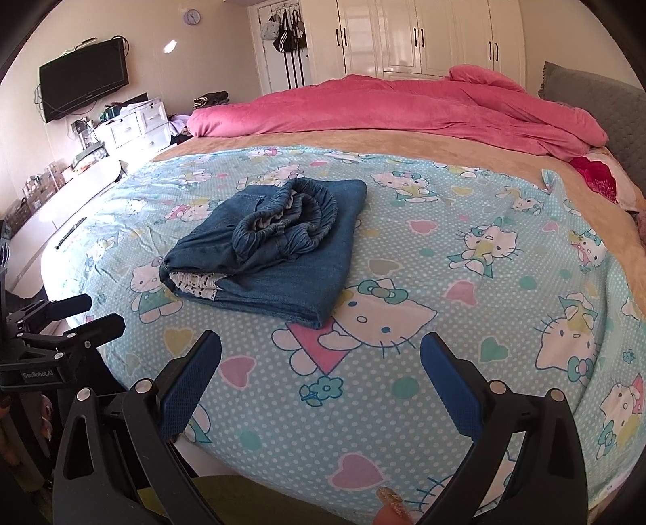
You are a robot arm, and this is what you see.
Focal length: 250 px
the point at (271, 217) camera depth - 22.7cm
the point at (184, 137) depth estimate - 155.1cm
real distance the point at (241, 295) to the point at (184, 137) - 197.9cm
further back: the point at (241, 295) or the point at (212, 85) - the point at (212, 85)
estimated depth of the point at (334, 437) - 13.0cm
